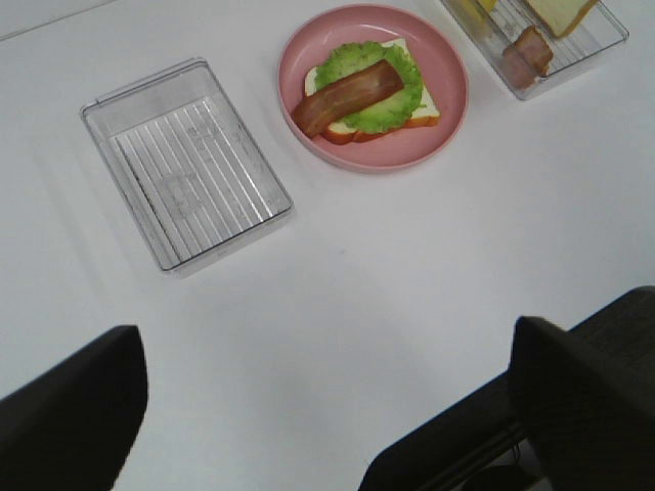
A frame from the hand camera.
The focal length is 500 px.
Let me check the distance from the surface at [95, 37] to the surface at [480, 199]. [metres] 0.461
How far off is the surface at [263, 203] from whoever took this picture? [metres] 0.516
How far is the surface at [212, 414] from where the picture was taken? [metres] 0.440
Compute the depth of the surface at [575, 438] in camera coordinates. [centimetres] 9.5
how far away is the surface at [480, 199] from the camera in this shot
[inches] 21.1
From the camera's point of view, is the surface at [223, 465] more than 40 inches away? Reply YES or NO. NO.
